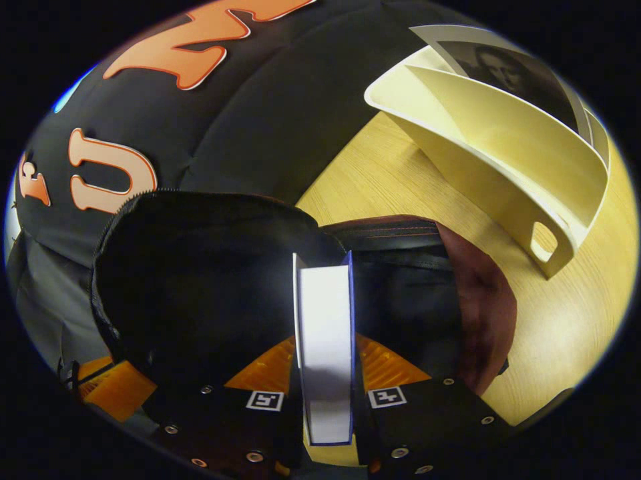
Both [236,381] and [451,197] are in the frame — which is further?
[451,197]

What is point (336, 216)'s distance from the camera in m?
0.483

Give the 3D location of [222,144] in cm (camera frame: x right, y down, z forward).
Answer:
(-21.8, -24.6, 40.0)

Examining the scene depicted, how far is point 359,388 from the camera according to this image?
0.075 meters

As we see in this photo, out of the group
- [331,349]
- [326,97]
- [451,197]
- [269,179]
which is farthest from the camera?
[269,179]

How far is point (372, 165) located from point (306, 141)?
0.643 ft

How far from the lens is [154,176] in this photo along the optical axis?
0.354 metres

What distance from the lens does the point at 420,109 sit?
189 mm

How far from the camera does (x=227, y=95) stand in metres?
0.285

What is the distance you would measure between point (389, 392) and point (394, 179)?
373mm

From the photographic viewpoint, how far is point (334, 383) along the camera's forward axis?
104 millimetres

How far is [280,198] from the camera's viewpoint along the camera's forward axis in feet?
1.947

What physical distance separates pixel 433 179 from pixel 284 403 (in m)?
0.362

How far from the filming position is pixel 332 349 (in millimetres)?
113

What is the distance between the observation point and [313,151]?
0.529 meters

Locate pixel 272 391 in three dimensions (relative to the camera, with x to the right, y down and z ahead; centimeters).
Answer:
(-2.1, 7.6, 7.0)

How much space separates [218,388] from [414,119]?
0.755 feet

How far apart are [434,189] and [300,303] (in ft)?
0.952

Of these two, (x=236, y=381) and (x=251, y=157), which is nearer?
(x=236, y=381)

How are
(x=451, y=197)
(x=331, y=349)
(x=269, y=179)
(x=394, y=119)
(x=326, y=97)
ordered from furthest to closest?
(x=269, y=179) > (x=326, y=97) > (x=451, y=197) > (x=394, y=119) > (x=331, y=349)

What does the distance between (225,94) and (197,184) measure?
0.837ft

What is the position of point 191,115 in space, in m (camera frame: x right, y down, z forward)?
(-0.246, -0.276, 0.285)

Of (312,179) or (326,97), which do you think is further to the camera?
(312,179)
